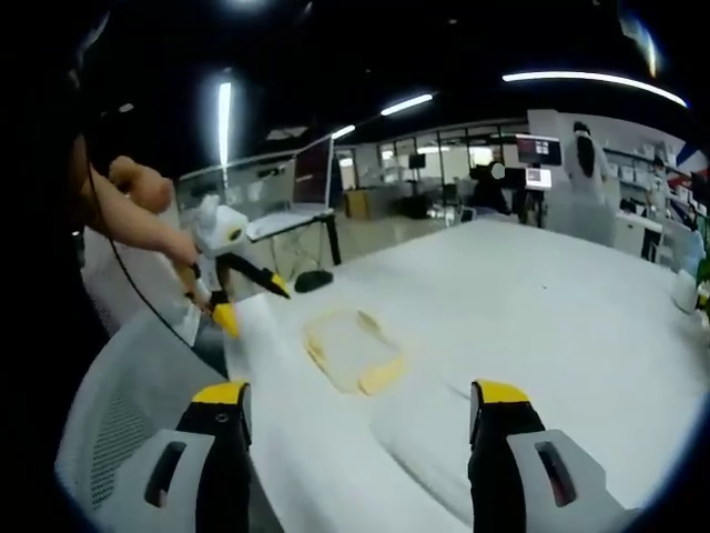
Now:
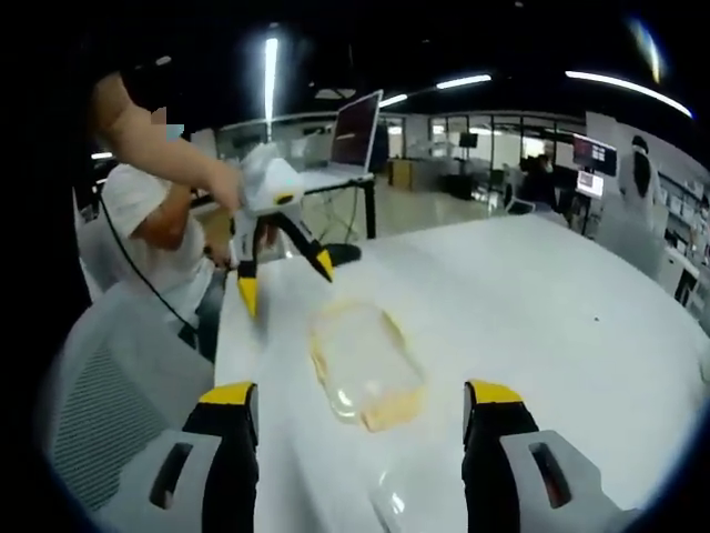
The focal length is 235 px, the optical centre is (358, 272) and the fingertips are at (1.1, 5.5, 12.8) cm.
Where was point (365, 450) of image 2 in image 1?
[366, 408]
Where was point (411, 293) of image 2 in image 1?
[381, 297]
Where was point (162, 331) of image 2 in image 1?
[182, 355]
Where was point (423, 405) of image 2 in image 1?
[404, 370]
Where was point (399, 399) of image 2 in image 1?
[385, 369]
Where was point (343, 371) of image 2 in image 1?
[337, 358]
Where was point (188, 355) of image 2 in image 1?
[208, 376]
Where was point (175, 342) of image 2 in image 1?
[194, 366]
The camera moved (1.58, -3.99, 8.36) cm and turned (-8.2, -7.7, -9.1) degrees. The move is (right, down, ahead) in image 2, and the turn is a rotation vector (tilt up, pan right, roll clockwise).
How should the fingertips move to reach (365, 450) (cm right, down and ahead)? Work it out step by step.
In image 1: (366, 408)
Lens distortion: too large to triangulate
Depth ≈ 17.0 cm
Right of the camera ≈ 0.6 cm
Down from the camera ≈ 16.2 cm
From the fingertips = (right, down, depth) − fingertips = (0.6, 16.2, 17.0) − (1.1, 5.5, 12.8) = (-0.5, 10.7, 4.2) cm
Between the fingers? no
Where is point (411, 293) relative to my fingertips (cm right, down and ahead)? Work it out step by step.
In image 1: (381, 297)
Lens distortion: small
With the camera's turn undone = (381, 297) rotated by (8.2, 7.7, 9.1) degrees = (412, 269)
Shift in y = 269 − 293 = -24 px
Pixels from centre = 269 − 272 = -3 px
Depth = (focal length × move down − pixels from centre × move ahead) ÷ shift = (235 × (-3.99) − (-3) × 8.36) ÷ (-24) = (-937.65 − (-25.08)) ÷ (-24) = -912.57 ÷ (-24) = 38.0 cm
Right of the camera = (x − centre x) × depth ÷ focal length = (411 − 358) × 38.0 ÷ 235 = 8.6 cm
Down from the camera = (y − centre y) × depth ÷ focal length = (293 − 272) × 38.0 ÷ 235 = 3.4 cm
From the fingertips = (right, down, depth) − fingertips = (8.6, 3.4, 38.0) − (1.1, 5.5, 12.8) = (7.5, -2.1, 25.2) cm
Between the fingers? no
